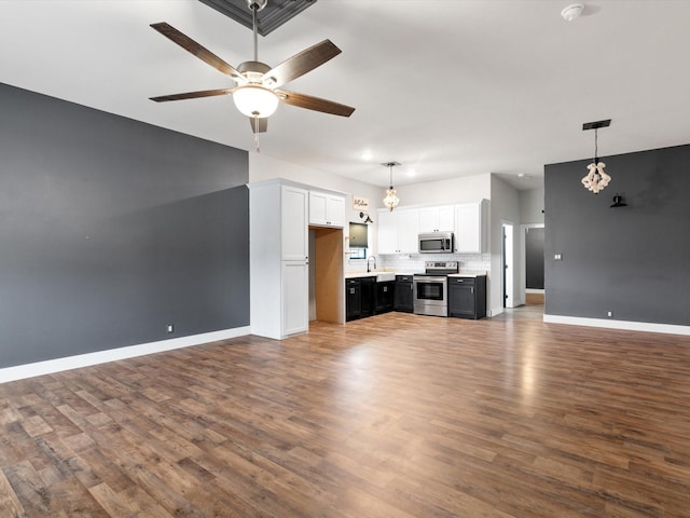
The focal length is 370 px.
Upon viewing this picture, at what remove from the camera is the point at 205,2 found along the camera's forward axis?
251 centimetres

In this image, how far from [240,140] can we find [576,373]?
5287mm

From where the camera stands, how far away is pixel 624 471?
6.94 feet

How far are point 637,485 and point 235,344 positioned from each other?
4.57 metres

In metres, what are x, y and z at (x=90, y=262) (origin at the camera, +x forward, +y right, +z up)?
(4.34, -3.02, -0.04)

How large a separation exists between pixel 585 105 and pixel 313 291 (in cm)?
522

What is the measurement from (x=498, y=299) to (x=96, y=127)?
7.80m

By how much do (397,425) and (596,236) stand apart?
19.2 ft

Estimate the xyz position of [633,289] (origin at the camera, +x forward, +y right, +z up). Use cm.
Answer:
(623, 490, -52)

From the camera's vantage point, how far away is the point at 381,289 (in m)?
8.01

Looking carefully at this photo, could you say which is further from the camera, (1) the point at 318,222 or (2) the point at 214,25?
(1) the point at 318,222

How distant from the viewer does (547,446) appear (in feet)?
7.82

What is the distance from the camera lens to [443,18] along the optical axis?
269 cm

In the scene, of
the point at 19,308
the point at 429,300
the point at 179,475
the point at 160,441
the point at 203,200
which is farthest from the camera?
the point at 429,300

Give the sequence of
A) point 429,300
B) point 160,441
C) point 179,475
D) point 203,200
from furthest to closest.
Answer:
point 429,300, point 203,200, point 160,441, point 179,475

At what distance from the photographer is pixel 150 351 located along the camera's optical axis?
484cm

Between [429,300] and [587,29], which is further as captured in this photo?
[429,300]

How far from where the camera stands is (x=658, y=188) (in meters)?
6.04

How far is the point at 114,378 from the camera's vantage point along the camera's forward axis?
12.5 ft

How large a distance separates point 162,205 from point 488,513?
4966 mm

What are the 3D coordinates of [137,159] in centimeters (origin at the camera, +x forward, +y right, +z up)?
(478, -270, 130)

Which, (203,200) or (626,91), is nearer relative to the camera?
(626,91)

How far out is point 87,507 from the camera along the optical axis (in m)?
1.84
